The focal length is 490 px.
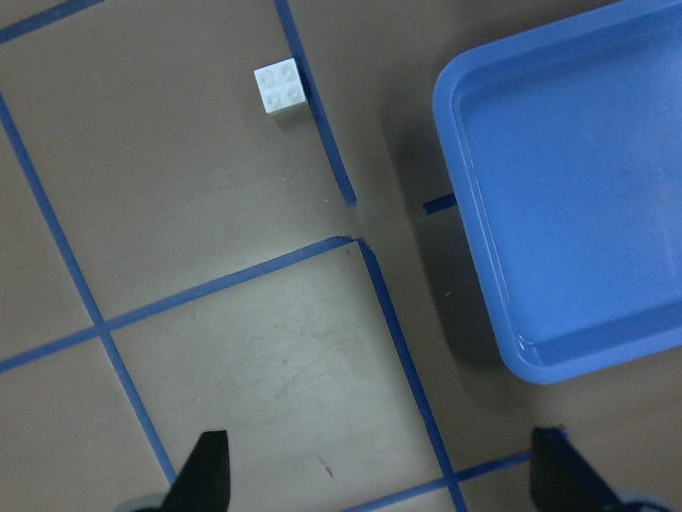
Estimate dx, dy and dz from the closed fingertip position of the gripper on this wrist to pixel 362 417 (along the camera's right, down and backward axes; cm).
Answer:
(0.3, 8.7, -28.0)

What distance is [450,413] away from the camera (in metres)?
0.438

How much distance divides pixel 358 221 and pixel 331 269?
0.046m

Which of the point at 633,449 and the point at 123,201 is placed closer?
the point at 123,201

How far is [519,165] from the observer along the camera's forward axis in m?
0.396

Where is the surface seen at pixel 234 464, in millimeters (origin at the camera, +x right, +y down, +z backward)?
(-101, 191, -451)

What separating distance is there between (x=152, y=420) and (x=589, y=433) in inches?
15.44

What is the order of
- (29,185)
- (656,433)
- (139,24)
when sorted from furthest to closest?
(656,433) > (29,185) > (139,24)

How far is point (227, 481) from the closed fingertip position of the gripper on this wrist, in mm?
50

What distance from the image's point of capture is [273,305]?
422 millimetres

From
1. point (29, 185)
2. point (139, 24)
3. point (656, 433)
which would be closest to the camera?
point (139, 24)

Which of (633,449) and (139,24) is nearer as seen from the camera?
(139,24)

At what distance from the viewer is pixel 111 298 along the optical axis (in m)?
0.424

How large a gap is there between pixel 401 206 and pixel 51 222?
0.959ft

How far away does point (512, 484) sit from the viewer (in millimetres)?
450

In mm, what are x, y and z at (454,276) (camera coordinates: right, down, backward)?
(92, 18, -415)

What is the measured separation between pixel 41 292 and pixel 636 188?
506 millimetres

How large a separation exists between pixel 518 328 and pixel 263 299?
218mm

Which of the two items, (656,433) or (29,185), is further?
(656,433)

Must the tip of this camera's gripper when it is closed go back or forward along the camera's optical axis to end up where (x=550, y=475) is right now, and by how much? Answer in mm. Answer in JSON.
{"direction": "back", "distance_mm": 29}

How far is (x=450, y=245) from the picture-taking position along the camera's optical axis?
41.1 centimetres

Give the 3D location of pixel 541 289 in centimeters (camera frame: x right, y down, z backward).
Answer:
(16.5, 2.9, -41.5)

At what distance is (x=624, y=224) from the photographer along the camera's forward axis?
40.4 cm

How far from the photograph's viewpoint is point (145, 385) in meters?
0.438

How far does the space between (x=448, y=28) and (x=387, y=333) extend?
0.250 metres

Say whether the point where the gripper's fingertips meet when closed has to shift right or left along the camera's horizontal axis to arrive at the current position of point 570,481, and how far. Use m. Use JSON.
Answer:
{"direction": "right", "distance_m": 0.043}

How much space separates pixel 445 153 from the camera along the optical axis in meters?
0.368
